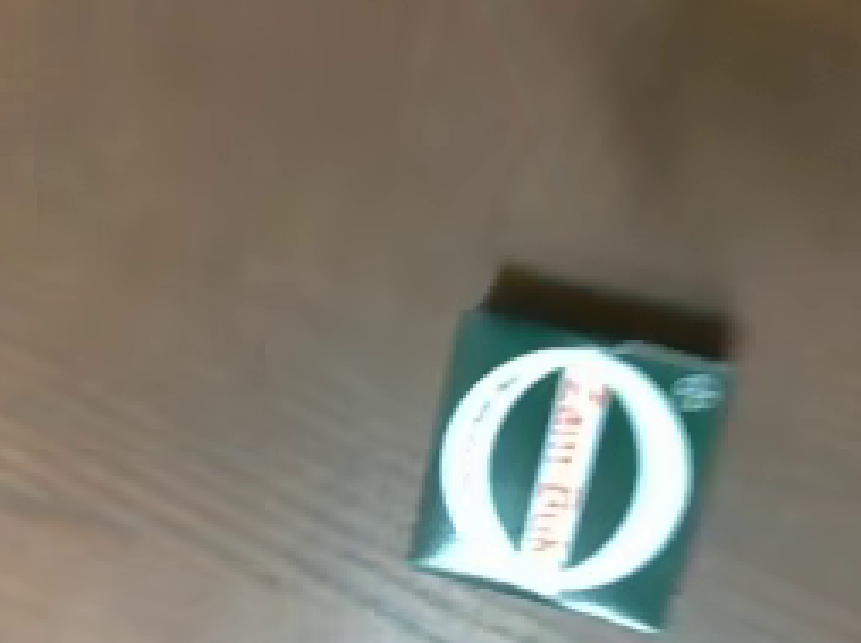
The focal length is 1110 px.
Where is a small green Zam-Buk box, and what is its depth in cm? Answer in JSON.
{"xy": [576, 413], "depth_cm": 25.2}
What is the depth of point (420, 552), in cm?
26.5
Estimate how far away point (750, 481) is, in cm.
27.2
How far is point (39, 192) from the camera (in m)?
0.296
